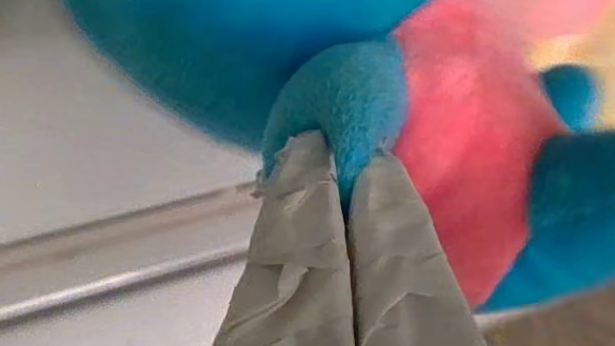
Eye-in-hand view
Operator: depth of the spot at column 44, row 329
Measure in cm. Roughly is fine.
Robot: 29 centimetres
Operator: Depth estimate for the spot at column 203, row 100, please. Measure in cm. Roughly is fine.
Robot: 17 centimetres
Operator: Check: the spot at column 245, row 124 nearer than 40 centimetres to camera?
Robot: yes
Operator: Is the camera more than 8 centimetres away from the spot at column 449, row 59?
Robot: yes
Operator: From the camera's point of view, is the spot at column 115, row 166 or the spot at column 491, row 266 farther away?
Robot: the spot at column 115, row 166
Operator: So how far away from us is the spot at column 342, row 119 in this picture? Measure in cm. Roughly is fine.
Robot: 13 centimetres
